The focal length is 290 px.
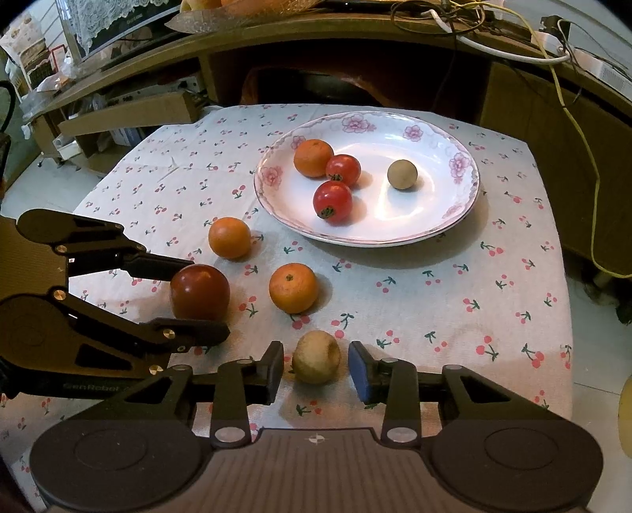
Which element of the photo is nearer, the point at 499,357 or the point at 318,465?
the point at 318,465

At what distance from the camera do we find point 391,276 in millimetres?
197

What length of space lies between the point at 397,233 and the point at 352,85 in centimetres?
30.1

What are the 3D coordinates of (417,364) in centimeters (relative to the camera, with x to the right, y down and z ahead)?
(5.8, 5.1, 16.0)

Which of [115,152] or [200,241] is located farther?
[115,152]

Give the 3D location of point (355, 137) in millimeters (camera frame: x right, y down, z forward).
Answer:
(38, -143, 275)

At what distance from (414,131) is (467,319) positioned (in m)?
0.192

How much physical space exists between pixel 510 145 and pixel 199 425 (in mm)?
408

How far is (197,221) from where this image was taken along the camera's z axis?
25.8 cm

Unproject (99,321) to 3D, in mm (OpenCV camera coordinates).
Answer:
(-103, 20, 109)

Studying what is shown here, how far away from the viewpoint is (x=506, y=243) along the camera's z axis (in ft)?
0.650

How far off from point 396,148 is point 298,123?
143mm

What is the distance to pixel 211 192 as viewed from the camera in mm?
279

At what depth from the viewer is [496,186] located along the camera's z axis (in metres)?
0.235

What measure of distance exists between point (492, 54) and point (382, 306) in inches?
11.69

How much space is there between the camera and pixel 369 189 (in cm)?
24.0

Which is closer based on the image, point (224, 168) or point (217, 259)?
point (217, 259)

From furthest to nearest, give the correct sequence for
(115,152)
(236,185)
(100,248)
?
(115,152) > (236,185) > (100,248)

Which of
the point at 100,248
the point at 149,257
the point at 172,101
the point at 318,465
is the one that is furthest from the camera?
the point at 172,101

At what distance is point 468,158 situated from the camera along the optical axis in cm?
21.0

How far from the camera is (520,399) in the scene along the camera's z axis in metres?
0.060

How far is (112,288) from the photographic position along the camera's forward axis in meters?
0.224

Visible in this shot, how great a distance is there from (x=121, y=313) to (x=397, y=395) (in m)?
0.233
